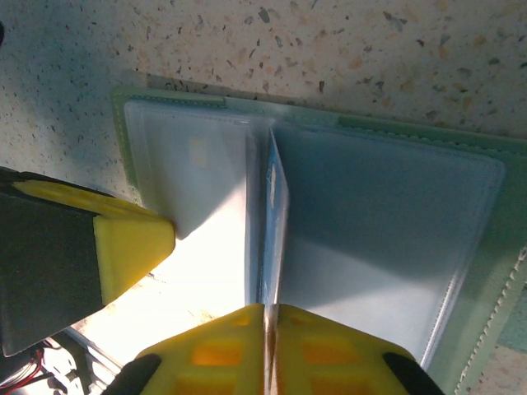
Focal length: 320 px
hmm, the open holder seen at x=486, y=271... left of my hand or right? right
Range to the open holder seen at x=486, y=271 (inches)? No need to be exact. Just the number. 3
